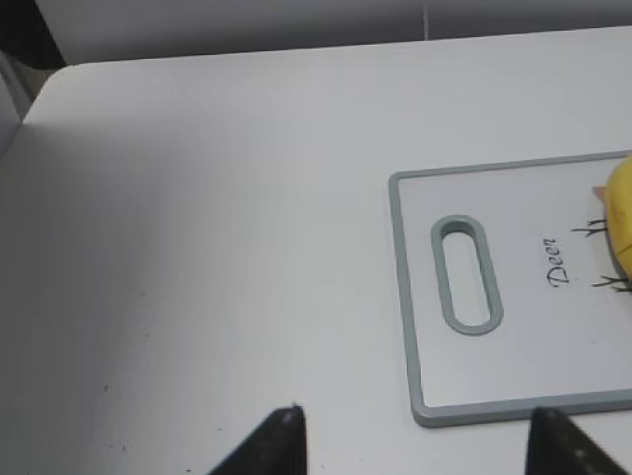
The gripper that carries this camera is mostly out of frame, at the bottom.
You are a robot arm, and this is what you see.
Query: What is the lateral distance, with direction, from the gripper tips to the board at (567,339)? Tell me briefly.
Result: Best guess: 102 mm right.
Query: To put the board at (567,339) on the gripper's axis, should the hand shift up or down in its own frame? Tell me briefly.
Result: The gripper should go down.
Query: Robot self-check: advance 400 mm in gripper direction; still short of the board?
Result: no
